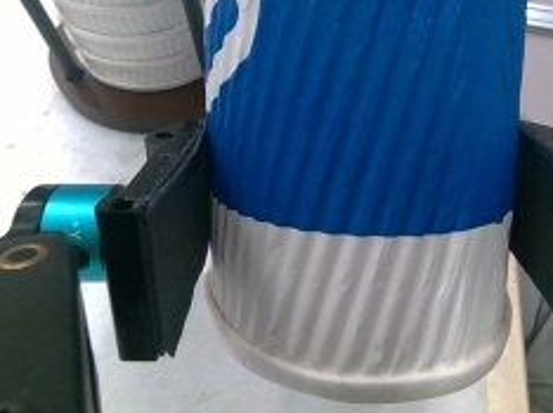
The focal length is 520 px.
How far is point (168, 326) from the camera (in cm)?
7.0
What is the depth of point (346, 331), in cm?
6.9
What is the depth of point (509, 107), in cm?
7.5
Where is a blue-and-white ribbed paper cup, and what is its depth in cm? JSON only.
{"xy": [360, 105], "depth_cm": 6.6}
